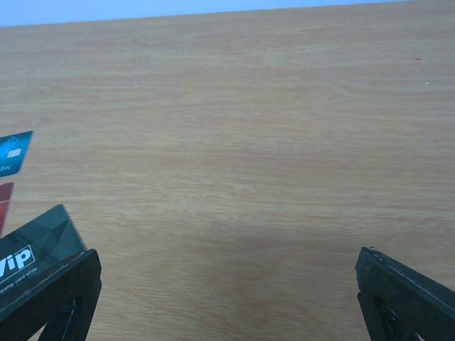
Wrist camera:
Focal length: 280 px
To grasp the blue VIP card, the jaws have to slide left.
The forward offset of the blue VIP card from the gripper's fingertips along the tool axis is 0.159 m.
